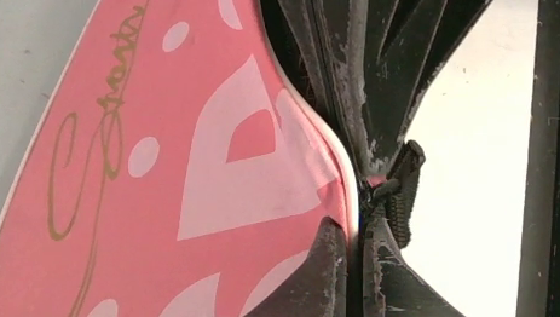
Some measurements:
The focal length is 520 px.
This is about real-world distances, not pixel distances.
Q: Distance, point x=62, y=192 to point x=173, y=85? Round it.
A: 8 centimeters
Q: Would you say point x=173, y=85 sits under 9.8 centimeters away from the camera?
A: Nope
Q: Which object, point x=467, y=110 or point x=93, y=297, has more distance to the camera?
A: Point x=467, y=110
